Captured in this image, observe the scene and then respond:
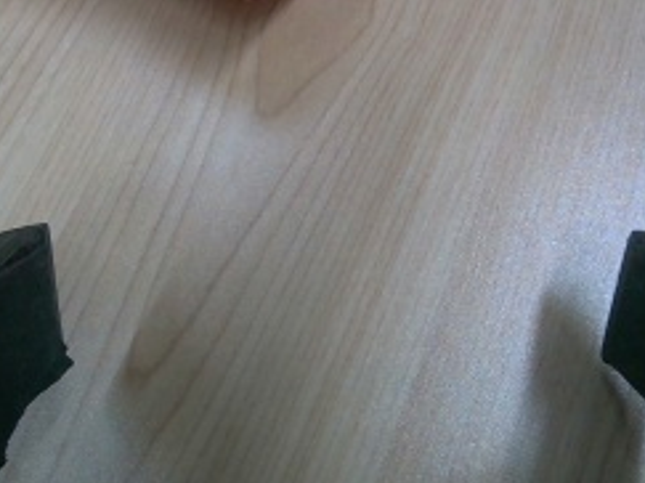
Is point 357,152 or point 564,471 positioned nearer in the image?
point 564,471

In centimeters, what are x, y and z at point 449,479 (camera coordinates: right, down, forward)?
(2.1, 4.0, 9.9)

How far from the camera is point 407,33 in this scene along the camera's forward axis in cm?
12.8

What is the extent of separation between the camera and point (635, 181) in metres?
0.11

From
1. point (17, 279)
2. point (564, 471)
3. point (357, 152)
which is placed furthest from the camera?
point (357, 152)

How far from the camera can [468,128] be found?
12.0cm

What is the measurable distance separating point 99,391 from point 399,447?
0.181 feet

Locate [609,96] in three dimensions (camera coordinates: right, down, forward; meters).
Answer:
(0.058, -0.029, 0.121)

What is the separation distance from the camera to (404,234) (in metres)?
0.11

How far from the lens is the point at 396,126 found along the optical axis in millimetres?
120

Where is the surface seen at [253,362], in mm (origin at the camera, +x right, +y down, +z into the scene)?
(-13, 22, 106)

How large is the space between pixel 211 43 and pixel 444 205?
0.06 m

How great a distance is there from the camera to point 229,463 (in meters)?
0.10

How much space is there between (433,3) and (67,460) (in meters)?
0.12

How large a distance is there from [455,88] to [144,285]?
0.248 ft

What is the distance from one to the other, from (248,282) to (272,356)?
1.5cm

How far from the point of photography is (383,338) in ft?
0.35

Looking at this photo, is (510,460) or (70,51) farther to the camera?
(70,51)

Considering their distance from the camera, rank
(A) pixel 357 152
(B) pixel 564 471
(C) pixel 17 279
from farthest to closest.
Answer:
(A) pixel 357 152
(B) pixel 564 471
(C) pixel 17 279

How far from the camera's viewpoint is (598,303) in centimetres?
10.8

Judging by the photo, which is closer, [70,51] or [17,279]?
[17,279]

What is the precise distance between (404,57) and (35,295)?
0.09 metres

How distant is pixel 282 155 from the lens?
119 mm
